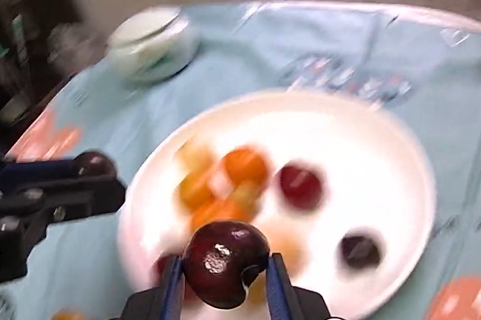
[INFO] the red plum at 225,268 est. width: 29 mm.
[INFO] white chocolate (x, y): No white chocolate in this image.
